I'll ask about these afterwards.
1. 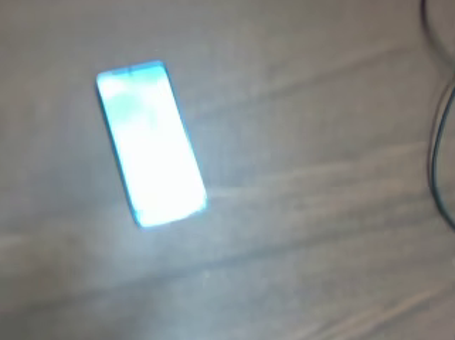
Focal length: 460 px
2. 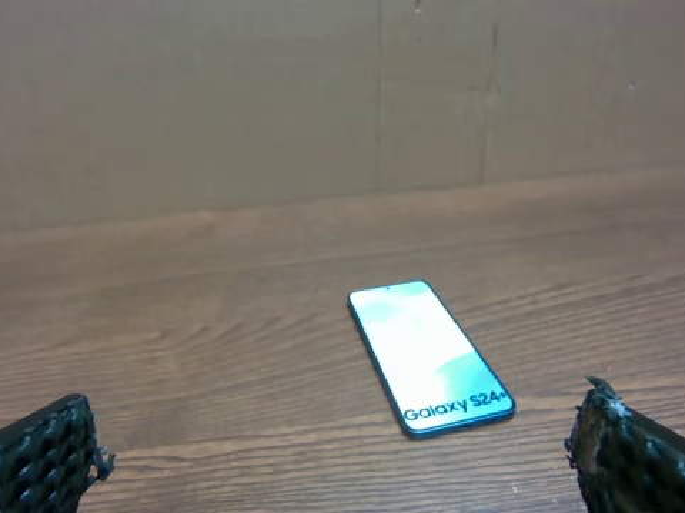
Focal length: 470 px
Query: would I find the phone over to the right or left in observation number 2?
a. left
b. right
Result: b
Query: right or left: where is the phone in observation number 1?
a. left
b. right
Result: a
